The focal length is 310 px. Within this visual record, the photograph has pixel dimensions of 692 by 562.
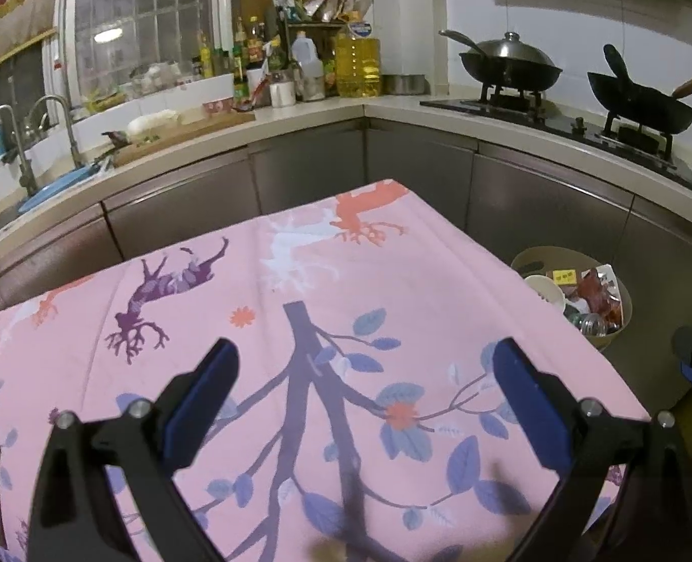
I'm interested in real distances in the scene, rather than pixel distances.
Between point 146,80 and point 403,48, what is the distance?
3.384 ft

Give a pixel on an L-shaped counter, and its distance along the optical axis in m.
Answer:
(309,116), 0.739 m

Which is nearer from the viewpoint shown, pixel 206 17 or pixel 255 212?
pixel 255 212

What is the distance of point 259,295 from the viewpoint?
14.46 inches

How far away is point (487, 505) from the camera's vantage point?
174 millimetres

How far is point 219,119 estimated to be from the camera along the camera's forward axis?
73.0 centimetres

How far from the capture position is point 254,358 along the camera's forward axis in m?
0.297

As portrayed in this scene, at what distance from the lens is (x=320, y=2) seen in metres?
0.857

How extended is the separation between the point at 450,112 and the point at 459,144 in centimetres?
9.4

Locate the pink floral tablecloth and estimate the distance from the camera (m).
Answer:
[309,319], 0.334 m

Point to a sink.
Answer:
[63, 188]

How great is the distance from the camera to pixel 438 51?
95.9cm

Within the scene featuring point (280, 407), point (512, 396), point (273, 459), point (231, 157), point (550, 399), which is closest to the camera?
point (550, 399)

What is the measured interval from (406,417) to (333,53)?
123.4 cm

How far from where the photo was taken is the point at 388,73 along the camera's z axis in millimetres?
1070

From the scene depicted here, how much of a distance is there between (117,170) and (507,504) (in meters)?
0.823

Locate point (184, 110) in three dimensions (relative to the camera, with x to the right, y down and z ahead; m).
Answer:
(-0.597, -0.599, 0.895)

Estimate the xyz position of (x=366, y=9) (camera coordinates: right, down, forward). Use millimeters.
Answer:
(62, -1054, 876)

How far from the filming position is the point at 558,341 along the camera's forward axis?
26.9 centimetres

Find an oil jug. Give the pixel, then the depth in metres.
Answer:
(357,61), 0.898 metres

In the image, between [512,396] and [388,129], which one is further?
[388,129]
